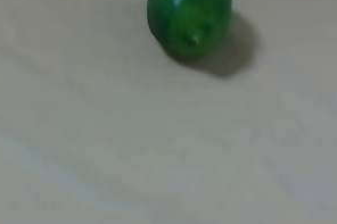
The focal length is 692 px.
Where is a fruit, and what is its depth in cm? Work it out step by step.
Position in the image: (190, 8)
Opposite edges: (147, 0), (230, 21)
Span in pixels = √((230 - 147)² + (21 - 0)²) = 86 px
Real span ≈ 6.3 cm
Distance = focal length · real span / span in pixels = 692 · 6.3 / 86 = 50.7 cm
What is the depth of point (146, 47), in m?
0.552
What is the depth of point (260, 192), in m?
0.465
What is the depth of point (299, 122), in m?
0.507
